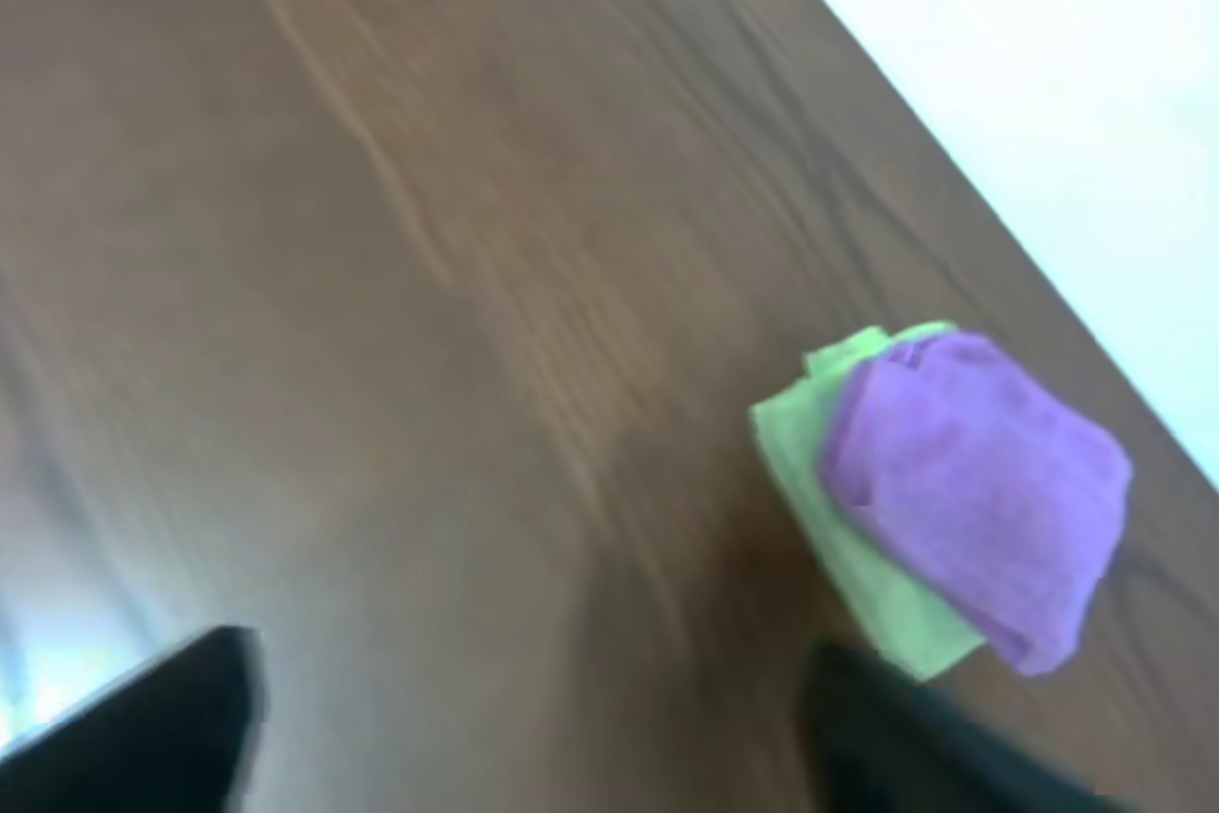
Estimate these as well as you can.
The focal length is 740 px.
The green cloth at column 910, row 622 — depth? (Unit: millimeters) 346 mm
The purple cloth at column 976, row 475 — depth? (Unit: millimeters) 321 mm
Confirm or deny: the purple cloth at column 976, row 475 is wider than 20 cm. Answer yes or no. no
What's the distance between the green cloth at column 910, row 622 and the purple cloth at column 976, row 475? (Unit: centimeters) 7.8 cm
